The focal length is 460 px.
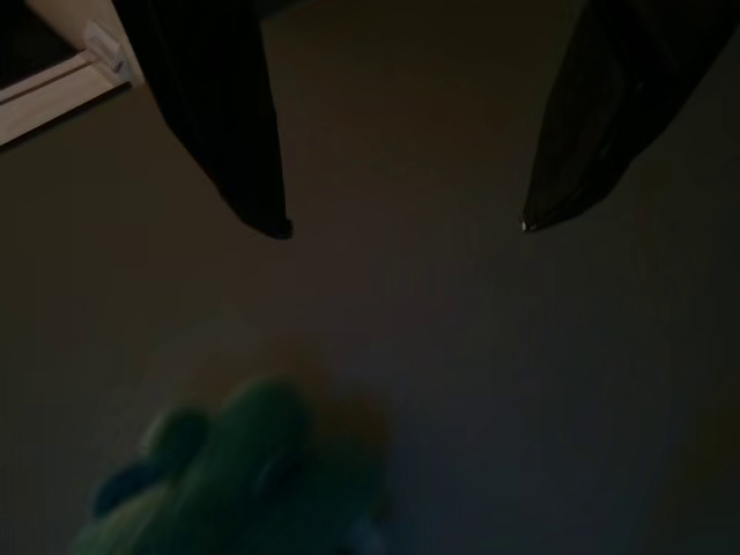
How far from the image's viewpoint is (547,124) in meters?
0.096

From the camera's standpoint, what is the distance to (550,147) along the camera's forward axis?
94mm

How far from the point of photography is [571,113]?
0.085 meters

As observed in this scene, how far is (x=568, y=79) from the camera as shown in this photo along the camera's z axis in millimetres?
86

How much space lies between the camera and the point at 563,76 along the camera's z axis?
0.088 m

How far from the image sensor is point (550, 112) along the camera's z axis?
0.309 ft
